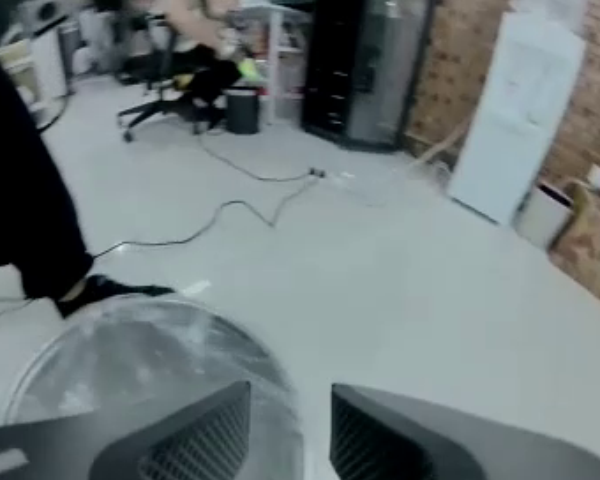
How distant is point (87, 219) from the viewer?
0.77m

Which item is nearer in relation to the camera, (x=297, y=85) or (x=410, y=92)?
(x=410, y=92)

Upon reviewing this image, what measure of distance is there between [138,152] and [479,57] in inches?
73.68

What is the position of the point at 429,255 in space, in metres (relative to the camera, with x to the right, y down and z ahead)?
(0.428, 0.046, 0.833)

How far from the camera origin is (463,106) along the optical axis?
4.339 ft

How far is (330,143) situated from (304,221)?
875mm

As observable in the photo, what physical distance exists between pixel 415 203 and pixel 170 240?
0.96m

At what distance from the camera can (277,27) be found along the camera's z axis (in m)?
1.42

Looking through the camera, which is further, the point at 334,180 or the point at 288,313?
the point at 334,180

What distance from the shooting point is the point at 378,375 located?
0.50 m

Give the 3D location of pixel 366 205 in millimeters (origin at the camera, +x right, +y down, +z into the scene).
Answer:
(259, -136, 1028)

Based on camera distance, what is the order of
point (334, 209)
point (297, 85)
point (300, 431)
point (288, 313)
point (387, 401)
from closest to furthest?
point (387, 401)
point (300, 431)
point (288, 313)
point (334, 209)
point (297, 85)

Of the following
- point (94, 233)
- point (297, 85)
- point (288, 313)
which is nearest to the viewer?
point (288, 313)

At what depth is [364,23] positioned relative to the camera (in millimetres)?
1136

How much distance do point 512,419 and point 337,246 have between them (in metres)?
0.64

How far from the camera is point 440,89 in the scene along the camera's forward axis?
4.482 feet

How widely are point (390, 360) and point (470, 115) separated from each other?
4.834 feet

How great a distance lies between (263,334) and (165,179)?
2.680 ft

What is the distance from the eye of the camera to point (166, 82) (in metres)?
1.58

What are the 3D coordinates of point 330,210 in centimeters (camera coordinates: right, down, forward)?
(11.2, -10.6, 96.4)

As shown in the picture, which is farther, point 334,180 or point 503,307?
point 334,180

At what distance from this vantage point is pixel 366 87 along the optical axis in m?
1.37

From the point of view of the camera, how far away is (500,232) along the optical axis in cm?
103.8
